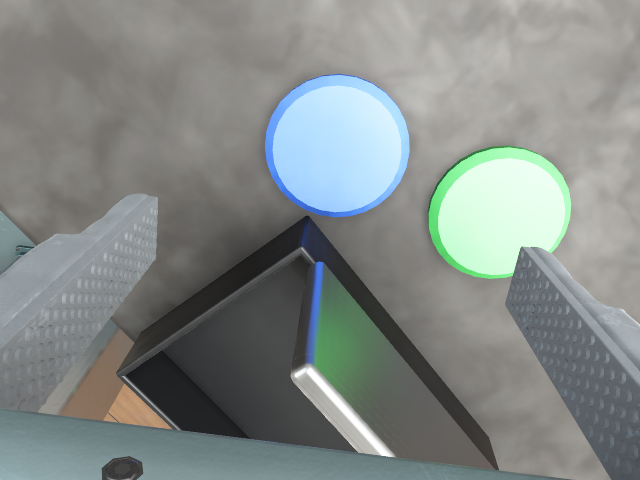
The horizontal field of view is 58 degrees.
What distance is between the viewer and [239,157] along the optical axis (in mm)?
353

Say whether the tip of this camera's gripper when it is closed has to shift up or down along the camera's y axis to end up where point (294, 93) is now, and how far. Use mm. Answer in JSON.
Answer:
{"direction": "up", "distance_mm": 88}

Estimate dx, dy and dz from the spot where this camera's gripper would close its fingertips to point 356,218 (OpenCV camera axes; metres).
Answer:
(0.017, -0.018, 0.157)

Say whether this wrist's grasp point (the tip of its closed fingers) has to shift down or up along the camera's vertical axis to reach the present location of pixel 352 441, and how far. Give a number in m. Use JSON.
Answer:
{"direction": "down", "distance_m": 0.079}

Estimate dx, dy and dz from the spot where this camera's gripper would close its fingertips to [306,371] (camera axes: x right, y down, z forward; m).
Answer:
(-0.011, 0.047, 0.018)

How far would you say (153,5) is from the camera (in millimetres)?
321

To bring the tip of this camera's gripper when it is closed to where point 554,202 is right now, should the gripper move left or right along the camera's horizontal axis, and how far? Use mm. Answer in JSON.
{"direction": "right", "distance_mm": 134}

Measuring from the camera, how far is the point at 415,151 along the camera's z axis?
34.6 cm

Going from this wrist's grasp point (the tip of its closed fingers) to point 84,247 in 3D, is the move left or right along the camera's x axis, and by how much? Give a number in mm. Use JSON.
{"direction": "left", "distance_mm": 68}

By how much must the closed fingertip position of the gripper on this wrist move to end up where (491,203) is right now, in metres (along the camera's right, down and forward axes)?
(0.097, -0.026, 0.138)

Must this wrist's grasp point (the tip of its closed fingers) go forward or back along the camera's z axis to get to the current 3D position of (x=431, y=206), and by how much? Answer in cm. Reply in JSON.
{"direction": "forward", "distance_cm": 14.5}

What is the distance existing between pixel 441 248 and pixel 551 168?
0.08m

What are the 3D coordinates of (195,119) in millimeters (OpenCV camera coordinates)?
(-74, -72, 345)

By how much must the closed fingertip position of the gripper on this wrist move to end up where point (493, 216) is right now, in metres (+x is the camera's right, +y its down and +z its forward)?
(0.099, -0.019, 0.141)

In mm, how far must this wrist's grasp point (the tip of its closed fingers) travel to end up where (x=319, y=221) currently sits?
160

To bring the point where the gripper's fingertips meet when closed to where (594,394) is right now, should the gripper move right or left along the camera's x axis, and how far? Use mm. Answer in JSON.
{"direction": "right", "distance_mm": 62}

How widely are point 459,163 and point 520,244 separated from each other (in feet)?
0.21

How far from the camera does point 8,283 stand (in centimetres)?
12.9

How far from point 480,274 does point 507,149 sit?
8.1 centimetres

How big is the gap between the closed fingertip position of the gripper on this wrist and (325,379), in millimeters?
55
